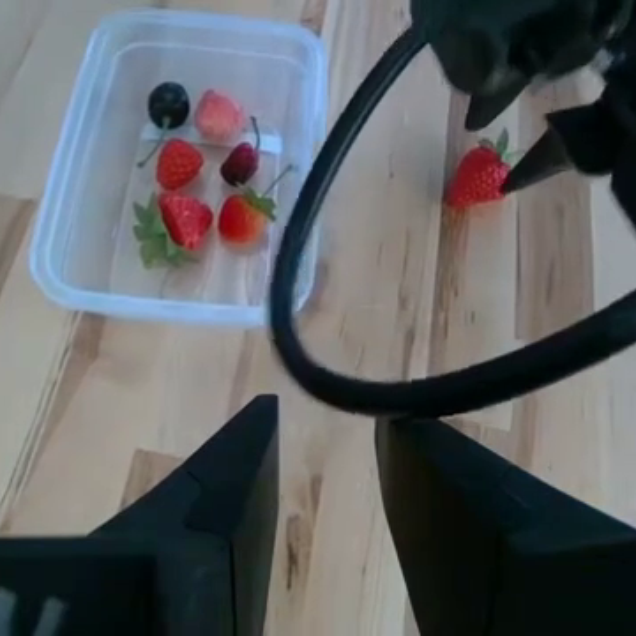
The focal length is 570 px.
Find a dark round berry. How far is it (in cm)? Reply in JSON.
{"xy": [170, 106], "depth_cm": 32.1}
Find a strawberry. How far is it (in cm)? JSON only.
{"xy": [218, 112], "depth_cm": 31.9}
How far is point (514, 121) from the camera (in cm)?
34.5
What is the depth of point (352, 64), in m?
0.35
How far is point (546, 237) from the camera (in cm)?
31.7
